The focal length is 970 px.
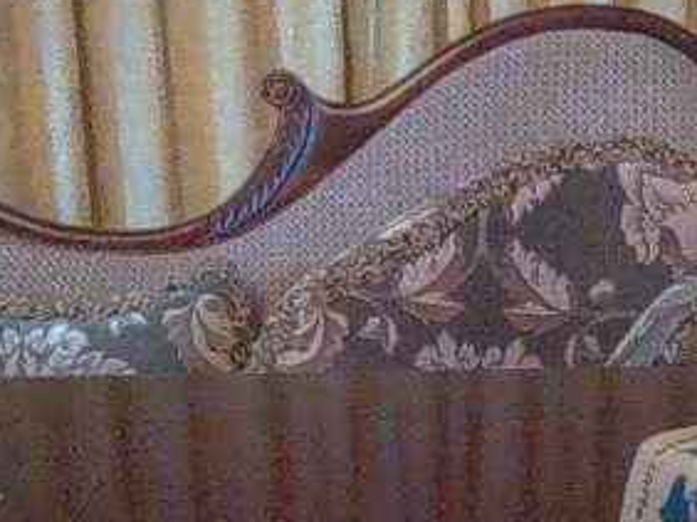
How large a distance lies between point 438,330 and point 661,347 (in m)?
0.413

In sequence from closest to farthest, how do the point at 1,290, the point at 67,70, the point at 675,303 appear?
1. the point at 675,303
2. the point at 1,290
3. the point at 67,70

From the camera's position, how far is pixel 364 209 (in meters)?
1.614

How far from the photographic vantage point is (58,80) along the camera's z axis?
2184mm

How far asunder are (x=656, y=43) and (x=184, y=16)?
1042 mm

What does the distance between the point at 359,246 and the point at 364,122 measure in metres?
0.291

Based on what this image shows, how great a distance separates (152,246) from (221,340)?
0.283 m

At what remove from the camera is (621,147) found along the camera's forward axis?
4.537 ft

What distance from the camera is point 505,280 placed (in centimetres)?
137.8

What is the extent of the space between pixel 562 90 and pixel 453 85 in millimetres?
181

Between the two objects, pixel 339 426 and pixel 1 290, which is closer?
pixel 339 426

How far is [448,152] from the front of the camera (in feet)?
5.202

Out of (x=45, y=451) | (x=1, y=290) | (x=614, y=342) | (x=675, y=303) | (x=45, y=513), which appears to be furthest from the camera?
(x=1, y=290)

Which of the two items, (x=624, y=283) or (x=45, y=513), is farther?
(x=624, y=283)

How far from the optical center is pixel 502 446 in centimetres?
39.2

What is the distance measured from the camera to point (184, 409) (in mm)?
458

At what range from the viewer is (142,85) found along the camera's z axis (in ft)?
7.164

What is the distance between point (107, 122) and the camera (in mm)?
2218

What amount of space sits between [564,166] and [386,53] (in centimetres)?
82.7

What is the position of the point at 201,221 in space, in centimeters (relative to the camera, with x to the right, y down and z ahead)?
(-24.3, -6.5, 171.4)

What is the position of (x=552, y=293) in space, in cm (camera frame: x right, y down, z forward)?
(29.3, 4.6, 136.3)

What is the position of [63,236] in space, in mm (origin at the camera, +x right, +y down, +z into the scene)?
(-471, -38, 1721)
